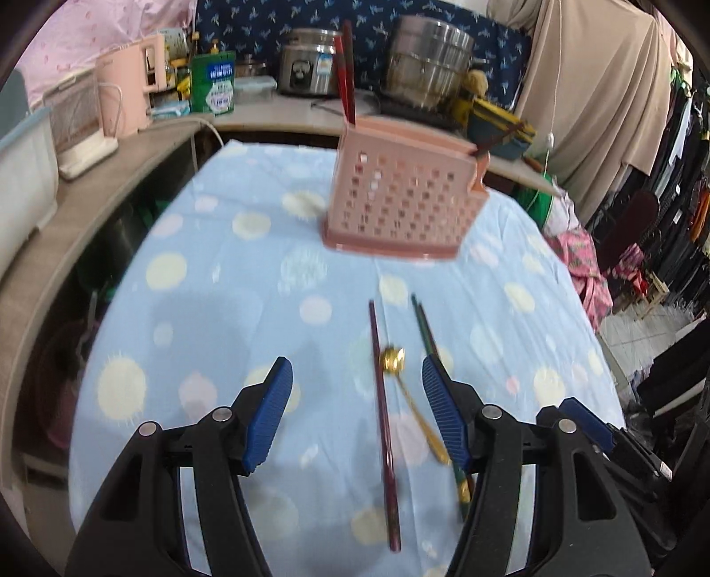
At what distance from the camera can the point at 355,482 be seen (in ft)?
0.555

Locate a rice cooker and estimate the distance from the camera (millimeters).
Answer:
(306, 62), 622 millimeters

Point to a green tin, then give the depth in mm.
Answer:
[213,82], 460 mm

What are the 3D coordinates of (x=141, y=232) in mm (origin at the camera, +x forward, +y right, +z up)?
(484, -500, 130)

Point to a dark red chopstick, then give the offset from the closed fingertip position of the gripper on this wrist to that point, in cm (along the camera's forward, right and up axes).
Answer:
(383, 409), offset (8.2, 2.3, -6.6)

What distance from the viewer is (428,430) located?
0.671 ft

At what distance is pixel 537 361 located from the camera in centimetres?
26.9

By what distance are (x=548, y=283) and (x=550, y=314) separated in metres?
0.077

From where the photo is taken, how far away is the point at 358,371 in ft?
0.755

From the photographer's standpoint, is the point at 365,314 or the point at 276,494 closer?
the point at 276,494

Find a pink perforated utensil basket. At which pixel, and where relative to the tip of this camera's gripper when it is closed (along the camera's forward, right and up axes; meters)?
(402,195), offset (0.137, 0.048, 0.130)

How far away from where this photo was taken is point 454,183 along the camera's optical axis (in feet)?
0.853

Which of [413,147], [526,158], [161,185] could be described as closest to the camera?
[413,147]

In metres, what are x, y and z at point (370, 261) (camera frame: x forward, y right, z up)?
(0.314, 0.017, 0.031)

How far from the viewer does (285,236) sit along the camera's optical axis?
313 mm

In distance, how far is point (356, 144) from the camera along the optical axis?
0.224m

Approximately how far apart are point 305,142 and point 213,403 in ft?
1.958

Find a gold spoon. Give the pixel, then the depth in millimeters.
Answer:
(428, 431), 204 millimeters

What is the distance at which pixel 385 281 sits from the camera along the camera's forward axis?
0.983 ft

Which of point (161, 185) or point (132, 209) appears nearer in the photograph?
point (132, 209)

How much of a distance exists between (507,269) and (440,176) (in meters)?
0.202

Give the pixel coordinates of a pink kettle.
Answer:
(129, 96)

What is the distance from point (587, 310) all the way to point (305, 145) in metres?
1.031
